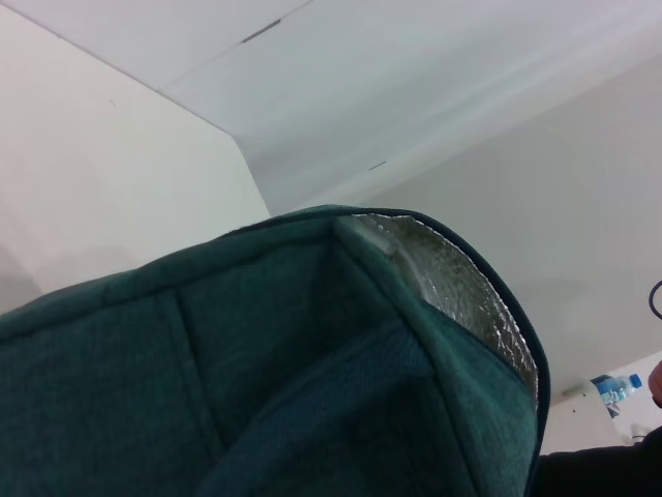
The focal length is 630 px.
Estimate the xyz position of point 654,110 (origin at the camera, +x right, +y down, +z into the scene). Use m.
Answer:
(0.730, -0.314, 1.411)

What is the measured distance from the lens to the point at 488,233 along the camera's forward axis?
58.72 inches

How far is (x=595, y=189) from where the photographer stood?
4.748 feet

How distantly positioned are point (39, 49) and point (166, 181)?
0.151 meters

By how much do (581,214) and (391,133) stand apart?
0.603 meters

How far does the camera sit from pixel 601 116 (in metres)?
1.429

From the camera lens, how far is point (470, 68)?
956 millimetres

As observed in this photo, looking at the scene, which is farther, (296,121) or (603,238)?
(603,238)

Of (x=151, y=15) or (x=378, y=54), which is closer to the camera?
(x=151, y=15)

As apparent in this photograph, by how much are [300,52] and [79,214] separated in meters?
0.350

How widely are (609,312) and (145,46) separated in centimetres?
127.2

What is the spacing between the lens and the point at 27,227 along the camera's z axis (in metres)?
0.360

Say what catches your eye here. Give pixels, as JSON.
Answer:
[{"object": "small water bottle", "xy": [617, 388]}]

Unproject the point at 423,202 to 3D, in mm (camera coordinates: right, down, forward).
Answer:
(237, -118, 1508)

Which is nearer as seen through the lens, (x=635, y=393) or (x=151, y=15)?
(x=151, y=15)

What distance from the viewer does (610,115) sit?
56.13 inches

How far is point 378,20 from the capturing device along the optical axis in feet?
2.224

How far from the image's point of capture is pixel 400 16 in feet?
2.271
